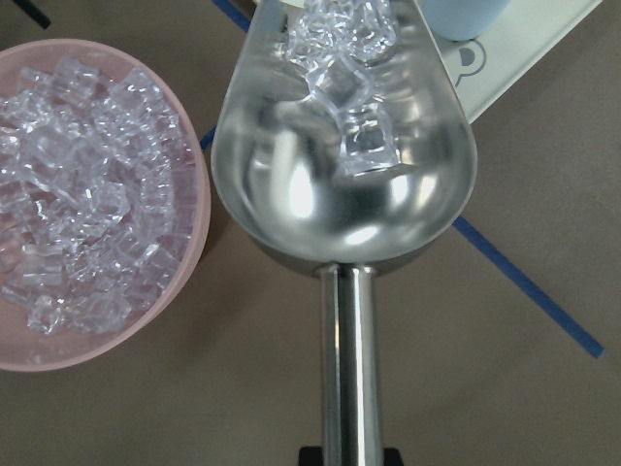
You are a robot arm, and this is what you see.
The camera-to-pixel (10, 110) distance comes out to 0.304 m.
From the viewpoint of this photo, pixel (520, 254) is 0.331 m away.
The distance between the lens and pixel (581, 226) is 0.330 m.
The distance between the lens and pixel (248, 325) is 0.341 m.
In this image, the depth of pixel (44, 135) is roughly 0.305 m.
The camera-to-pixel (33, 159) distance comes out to 0.305 m.
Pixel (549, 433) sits 0.314 m from the camera.
